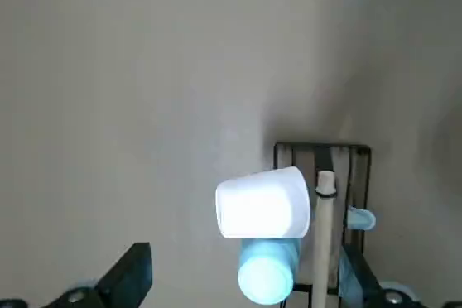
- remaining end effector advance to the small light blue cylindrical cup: 6.0 inches.
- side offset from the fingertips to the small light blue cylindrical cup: 0.3 inches to the right.
